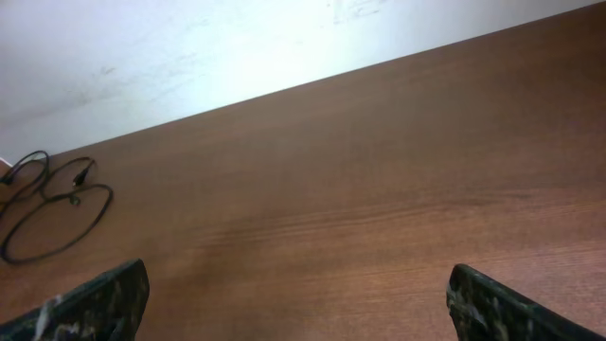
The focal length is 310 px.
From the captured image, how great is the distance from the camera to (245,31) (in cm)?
65.2

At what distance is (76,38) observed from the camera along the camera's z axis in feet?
2.194

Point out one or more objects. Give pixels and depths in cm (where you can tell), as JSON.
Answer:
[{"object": "pale wall", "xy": [189, 47], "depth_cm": 67.9}, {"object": "cables", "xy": [74, 196]}]

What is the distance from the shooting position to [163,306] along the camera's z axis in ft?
1.394

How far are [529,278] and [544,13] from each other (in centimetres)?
57.9

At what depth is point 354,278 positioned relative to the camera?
1.206 ft

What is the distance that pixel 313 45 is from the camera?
66.9cm

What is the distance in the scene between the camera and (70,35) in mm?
666

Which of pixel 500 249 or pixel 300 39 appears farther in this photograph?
pixel 300 39

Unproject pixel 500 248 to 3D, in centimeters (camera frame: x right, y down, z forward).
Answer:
(22.2, 8.8, 33.9)

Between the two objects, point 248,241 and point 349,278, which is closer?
point 349,278

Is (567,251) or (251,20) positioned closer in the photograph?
(567,251)

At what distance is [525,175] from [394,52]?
39.8cm

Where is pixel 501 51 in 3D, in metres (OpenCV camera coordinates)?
(0.384, -0.225, 0.583)

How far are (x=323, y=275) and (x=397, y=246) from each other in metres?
0.098

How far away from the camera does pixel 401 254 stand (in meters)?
0.370

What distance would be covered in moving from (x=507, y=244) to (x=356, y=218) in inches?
6.97

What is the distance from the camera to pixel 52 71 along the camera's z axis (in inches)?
28.52
